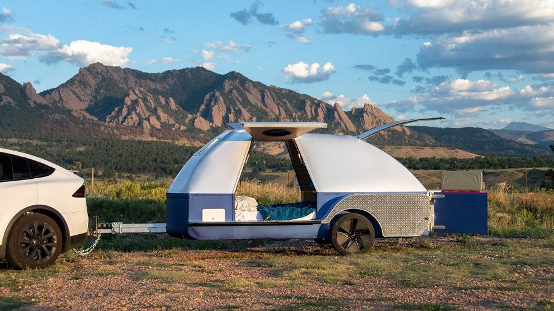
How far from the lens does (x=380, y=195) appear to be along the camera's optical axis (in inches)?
396

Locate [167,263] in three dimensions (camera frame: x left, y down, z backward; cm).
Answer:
(161, 159, -932)

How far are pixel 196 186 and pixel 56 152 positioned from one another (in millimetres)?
64848

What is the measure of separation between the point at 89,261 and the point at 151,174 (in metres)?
51.3

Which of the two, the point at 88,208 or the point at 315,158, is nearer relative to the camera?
the point at 315,158

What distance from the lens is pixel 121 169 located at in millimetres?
63719

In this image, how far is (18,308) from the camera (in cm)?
619

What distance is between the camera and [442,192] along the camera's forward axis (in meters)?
11.0

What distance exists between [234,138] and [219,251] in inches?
81.7

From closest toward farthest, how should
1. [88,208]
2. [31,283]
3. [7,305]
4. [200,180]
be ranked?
[7,305], [31,283], [200,180], [88,208]

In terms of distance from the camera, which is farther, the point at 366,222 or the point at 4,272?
the point at 366,222

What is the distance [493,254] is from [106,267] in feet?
20.0

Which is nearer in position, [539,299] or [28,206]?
[539,299]

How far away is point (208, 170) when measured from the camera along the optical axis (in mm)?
9727

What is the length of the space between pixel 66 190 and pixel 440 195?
6.03 metres

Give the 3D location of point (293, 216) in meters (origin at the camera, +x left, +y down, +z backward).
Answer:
(-0.27, 0.96, -10.07)

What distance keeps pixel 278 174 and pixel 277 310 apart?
143ft

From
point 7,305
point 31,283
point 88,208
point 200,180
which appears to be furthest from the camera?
point 88,208

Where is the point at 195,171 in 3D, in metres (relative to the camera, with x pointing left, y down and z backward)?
(1.26, 0.24, -9.76)

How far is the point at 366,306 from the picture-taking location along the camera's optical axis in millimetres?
6293

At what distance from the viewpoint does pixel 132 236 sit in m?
12.8

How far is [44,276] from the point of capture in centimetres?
799

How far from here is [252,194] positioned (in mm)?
17828
